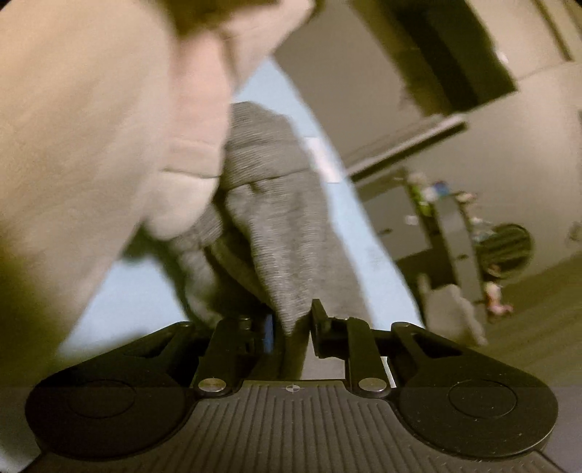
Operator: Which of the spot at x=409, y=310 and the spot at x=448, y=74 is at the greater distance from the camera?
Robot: the spot at x=448, y=74
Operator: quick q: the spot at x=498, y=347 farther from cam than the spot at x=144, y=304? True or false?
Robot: true
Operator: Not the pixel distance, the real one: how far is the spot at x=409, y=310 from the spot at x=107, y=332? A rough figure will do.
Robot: 0.5 metres
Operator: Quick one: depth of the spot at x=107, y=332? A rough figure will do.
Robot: 0.1 metres
